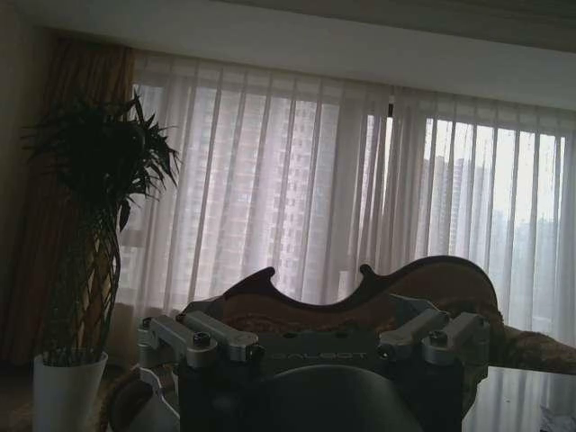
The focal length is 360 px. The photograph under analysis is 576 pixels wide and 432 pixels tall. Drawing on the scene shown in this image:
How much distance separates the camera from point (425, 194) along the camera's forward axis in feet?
9.028

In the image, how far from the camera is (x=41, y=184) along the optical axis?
237.0cm

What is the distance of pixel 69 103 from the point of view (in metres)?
2.373

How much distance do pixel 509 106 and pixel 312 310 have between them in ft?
7.695

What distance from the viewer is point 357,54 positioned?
7.238ft

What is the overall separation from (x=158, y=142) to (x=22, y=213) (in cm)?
122.8

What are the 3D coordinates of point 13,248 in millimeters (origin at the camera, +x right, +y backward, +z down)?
(-1847, -2343, 193)

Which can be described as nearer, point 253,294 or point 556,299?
point 253,294

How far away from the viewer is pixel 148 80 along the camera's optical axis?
8.733 feet

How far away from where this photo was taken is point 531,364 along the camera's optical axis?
5.028ft

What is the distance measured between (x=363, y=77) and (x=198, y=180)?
141.3cm

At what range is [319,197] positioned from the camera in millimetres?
2668

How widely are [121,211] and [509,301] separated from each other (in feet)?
9.273

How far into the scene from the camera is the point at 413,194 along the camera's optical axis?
9.009 feet

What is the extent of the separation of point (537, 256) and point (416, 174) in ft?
3.781

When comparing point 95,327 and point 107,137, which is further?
point 95,327

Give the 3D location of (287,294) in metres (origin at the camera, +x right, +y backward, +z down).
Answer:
(-0.017, -2.545, 0.536)

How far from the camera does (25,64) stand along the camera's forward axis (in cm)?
223.5

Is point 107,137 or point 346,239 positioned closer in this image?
point 107,137

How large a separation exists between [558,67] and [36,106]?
3.311 meters

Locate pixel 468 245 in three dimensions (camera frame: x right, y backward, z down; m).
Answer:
(1.383, -2.736, 0.196)
